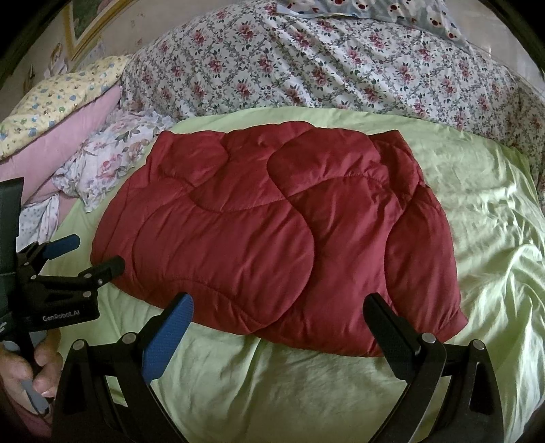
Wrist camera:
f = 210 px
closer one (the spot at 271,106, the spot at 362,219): The spot at 362,219.
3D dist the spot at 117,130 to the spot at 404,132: 34.4 inches.
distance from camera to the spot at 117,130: 19.6 inches.
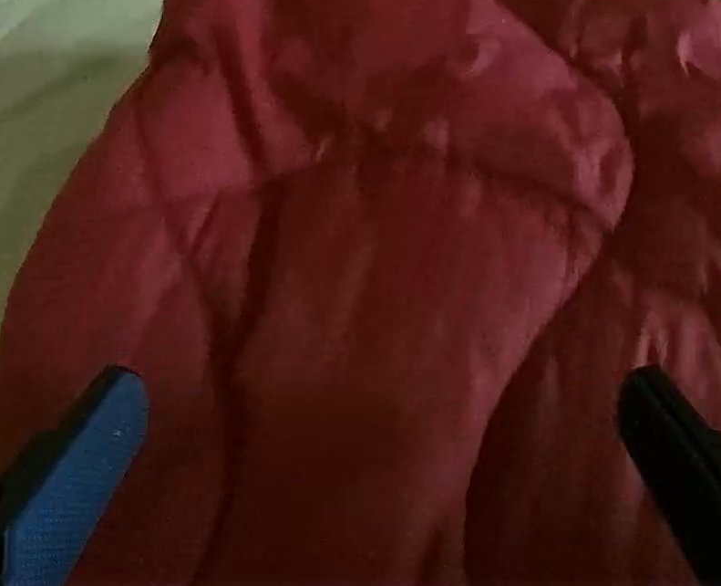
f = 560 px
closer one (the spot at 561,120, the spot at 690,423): The spot at 690,423.
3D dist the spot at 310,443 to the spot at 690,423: 3.3 inches.
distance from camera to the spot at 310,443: 5.2 inches.
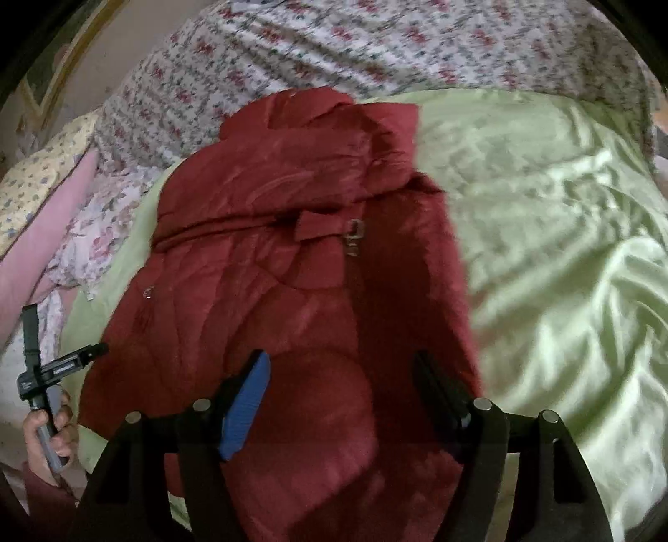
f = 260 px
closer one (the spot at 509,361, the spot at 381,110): The spot at 509,361.
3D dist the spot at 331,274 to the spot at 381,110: 9.5 inches.
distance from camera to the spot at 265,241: 11.1 inches.
